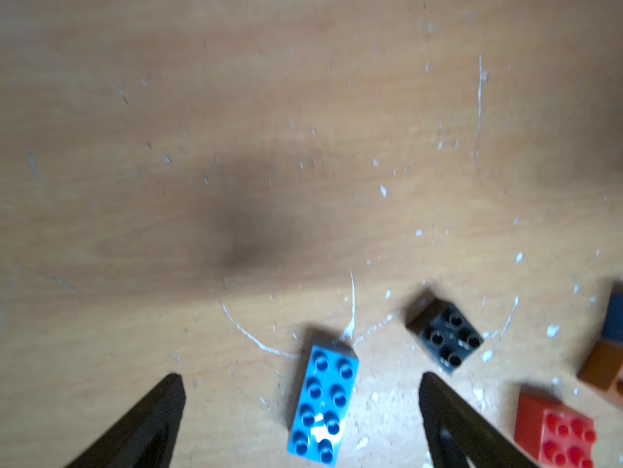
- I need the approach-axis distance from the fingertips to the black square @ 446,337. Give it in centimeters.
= 6.3
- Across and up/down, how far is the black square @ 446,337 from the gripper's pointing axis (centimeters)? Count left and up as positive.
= -9.9, -4.5
